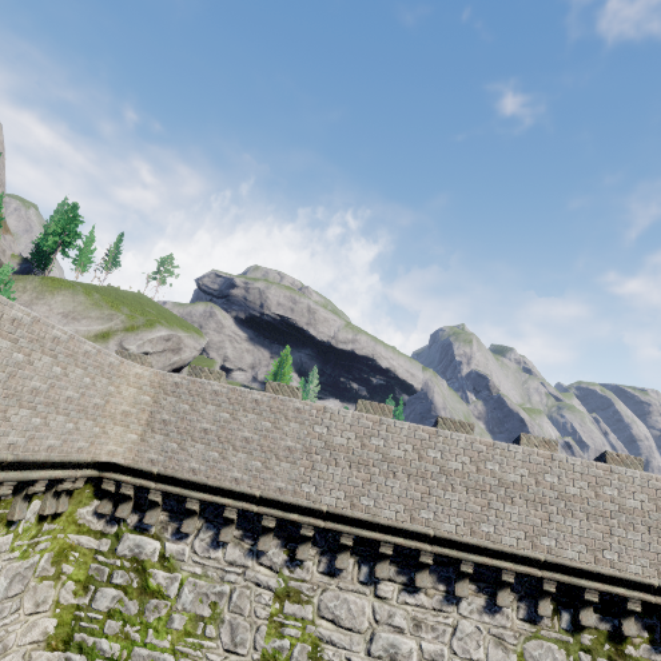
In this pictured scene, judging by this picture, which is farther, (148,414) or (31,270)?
(31,270)

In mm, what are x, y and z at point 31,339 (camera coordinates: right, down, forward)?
(-5409, 184, 7673)

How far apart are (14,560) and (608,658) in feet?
45.2

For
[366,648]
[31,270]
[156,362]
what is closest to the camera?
[366,648]

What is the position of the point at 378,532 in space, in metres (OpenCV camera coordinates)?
(1.19, 5.07, 10.72)

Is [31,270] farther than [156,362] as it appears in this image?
Yes

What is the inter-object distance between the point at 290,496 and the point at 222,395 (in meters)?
3.17

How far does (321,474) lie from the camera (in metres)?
11.0

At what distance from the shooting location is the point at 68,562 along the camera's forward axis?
34.8ft

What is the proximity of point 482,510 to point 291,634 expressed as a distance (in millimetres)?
5554

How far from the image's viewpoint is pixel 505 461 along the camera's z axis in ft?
36.5

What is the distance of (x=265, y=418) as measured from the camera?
1139cm

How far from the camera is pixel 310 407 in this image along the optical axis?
11.5m

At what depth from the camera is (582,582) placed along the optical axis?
10.4m

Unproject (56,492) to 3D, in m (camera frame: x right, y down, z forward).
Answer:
(-6.34, 3.76, 9.84)

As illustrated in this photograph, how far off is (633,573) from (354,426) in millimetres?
7504

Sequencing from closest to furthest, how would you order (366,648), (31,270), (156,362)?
1. (366,648)
2. (156,362)
3. (31,270)

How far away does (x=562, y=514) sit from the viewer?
35.3ft

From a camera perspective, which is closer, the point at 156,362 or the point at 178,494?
the point at 178,494

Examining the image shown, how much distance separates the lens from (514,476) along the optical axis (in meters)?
11.0

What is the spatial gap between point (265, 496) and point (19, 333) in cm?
654

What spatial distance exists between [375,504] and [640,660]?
282 inches

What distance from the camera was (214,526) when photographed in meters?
11.0
